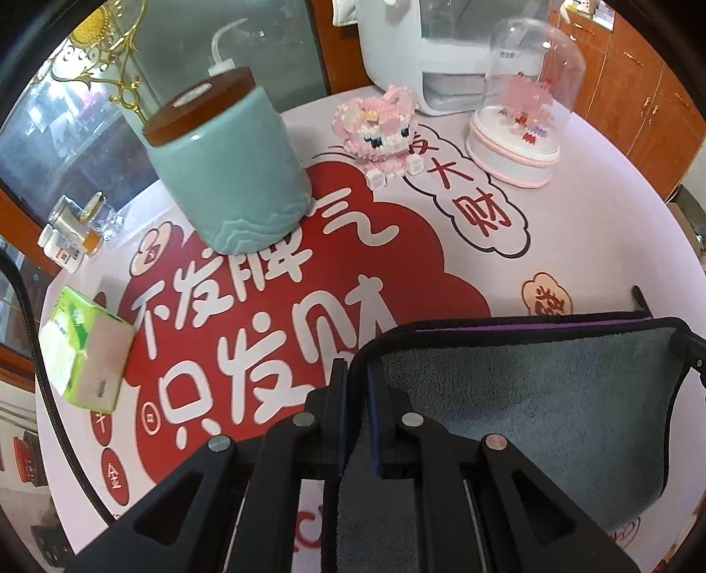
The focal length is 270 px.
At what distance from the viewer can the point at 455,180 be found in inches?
9.16

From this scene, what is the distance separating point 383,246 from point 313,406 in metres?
0.153

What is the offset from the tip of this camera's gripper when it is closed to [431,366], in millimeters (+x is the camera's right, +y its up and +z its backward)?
(45, -3, -12)

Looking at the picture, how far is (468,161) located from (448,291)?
0.522ft

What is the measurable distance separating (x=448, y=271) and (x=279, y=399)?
154 mm

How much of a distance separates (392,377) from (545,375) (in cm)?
9.9

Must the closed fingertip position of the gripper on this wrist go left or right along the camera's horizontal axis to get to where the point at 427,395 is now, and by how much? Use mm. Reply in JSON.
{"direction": "right", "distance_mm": 43}

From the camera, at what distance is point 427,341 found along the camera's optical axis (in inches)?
4.76

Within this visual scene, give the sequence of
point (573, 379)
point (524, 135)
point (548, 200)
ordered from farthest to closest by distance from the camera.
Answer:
point (548, 200) > point (524, 135) > point (573, 379)

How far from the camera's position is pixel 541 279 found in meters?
0.181

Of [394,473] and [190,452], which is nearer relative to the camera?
[394,473]

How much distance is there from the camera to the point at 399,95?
179 millimetres

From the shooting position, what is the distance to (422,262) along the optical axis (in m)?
0.202

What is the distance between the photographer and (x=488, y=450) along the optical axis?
6.0 centimetres

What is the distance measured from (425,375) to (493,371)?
0.042 m

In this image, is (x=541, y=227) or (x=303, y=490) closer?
(x=303, y=490)

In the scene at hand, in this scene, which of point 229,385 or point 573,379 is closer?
point 573,379

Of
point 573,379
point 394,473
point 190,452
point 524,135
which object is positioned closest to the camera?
point 394,473

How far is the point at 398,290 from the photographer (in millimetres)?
195

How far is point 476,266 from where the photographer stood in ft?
0.636

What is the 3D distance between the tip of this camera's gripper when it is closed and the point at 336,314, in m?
0.068

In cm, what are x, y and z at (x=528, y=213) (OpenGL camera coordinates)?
(16.8, 8.1, -20.8)

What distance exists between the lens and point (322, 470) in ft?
0.210

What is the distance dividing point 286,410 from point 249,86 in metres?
0.218

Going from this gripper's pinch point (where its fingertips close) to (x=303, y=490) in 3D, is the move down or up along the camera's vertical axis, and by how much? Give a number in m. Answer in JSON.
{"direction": "down", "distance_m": 0.093}

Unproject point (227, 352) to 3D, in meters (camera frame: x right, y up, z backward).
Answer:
(-0.096, -0.042, -0.193)

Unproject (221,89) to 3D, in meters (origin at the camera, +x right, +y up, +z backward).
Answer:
(-0.079, 0.127, -0.114)
